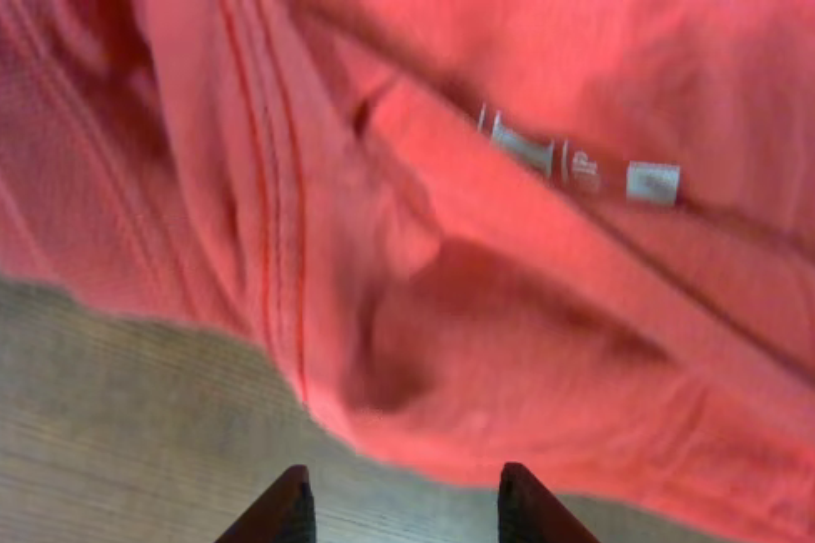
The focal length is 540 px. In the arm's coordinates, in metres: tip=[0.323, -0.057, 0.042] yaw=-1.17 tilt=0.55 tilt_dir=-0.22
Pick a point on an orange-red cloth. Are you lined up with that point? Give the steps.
Orange-red cloth: pixel (244, 177)
Where the gripper would land: (343, 428)
Offset right in the image: about -0.025 m
Offset up in the image: about 0.063 m
Image right, in the arm's axes = (cos(yaw), sin(yaw)) = (cos(-1.17), sin(-1.17)) = (0.390, -0.921)
Image up, in the arm's axes = (-sin(yaw), cos(yaw)) = (0.921, 0.390)
Move = offset right * image right + offset up * image up = -0.025 * (0.390, -0.921) + 0.063 * (0.921, 0.390) = (0.048, 0.048) m
Target = tip + move = (0.323, -0.057) + (0.048, 0.048) = (0.371, -0.009) m
Distance to move = sqrt(0.048^2 + 0.048^2) = 0.068 m
Lined up (within 0.02 m)? 0.068 >= 0.02, so no
